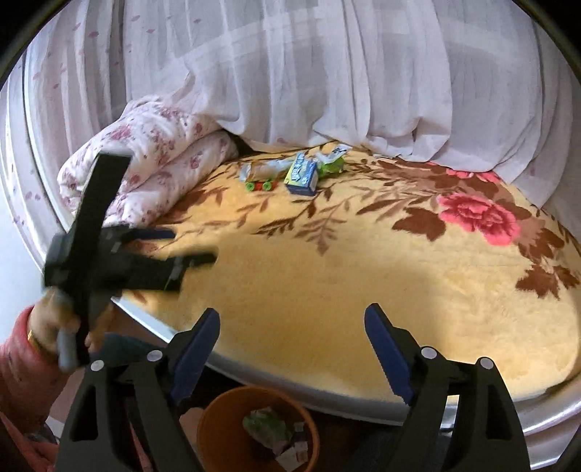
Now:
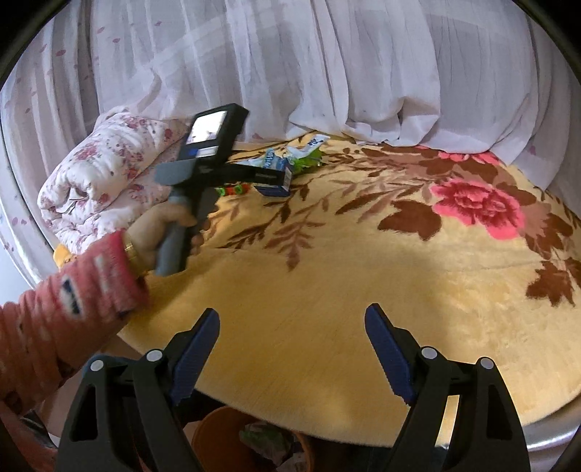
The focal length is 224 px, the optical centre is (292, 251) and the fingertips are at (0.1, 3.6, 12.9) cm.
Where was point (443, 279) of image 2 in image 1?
[447, 269]
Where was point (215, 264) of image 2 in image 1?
[250, 247]
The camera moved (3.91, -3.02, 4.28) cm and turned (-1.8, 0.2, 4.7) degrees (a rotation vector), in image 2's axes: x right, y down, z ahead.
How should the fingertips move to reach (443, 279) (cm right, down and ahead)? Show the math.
In image 1: (447, 269)
Lens distortion: too large to triangulate
Estimated depth ≈ 20.0 cm
Right of the camera ≈ 16.3 cm
Down from the camera ≈ 2.9 cm
Offset = (right, down, depth) - fingertips = (16.3, 2.9, 20.0) - (0.1, 3.6, 12.9) = (16.2, -0.7, 7.1) cm
Between the fingers? no
